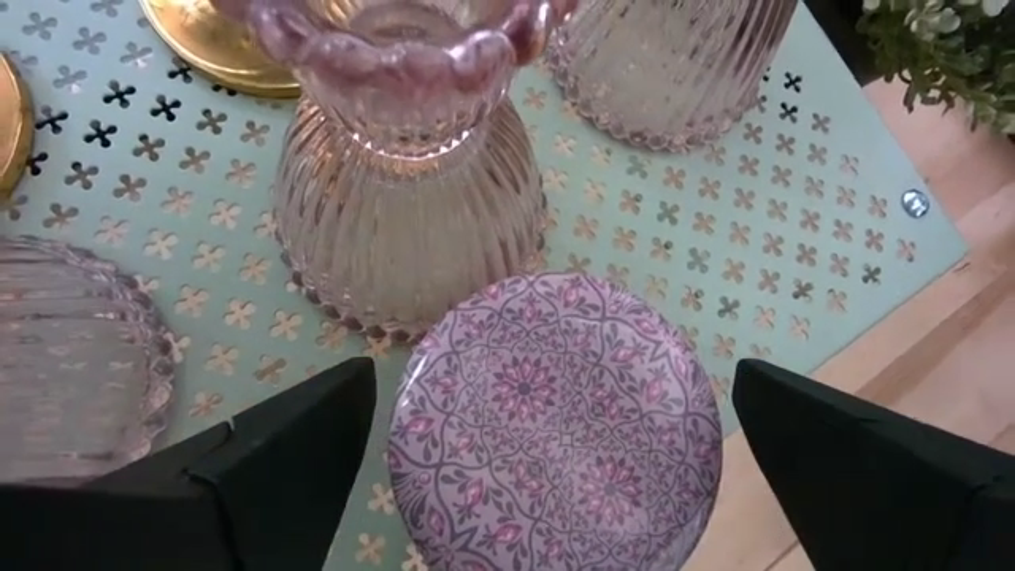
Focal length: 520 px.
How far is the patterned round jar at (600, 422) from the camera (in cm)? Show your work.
Physical span ≈ 5.7 cm
Opposite edges: (392, 422), (719, 422)
Apparent span = 719 - 392 = 327 px
Depth = focal length * physical span / apparent span = 520 * 5.7 / 327 = 9.1 cm
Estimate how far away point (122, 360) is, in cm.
11.6
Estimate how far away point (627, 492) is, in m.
0.085
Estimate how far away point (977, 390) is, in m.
0.316
